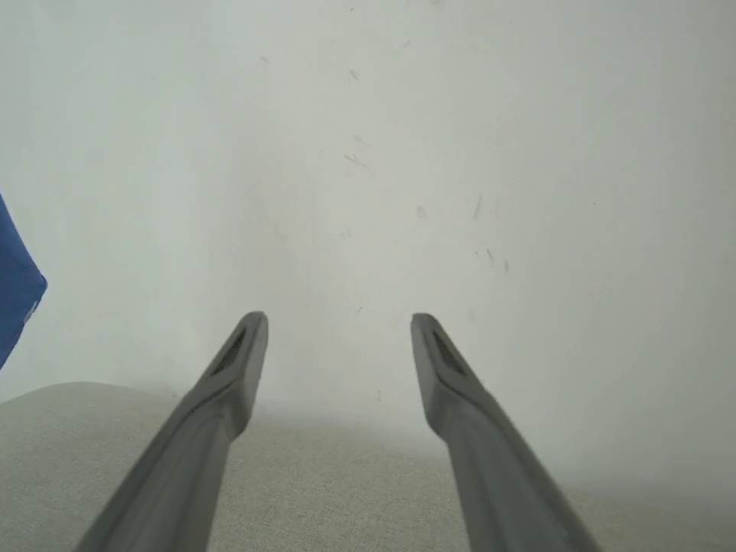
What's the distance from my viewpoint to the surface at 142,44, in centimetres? 51.8 centimetres
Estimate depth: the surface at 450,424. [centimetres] 8.2 centimetres
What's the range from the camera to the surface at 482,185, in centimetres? 41.7 centimetres
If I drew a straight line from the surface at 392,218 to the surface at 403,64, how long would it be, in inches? 6.7 inches
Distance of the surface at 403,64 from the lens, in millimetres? 415 millimetres
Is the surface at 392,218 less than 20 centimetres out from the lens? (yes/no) No
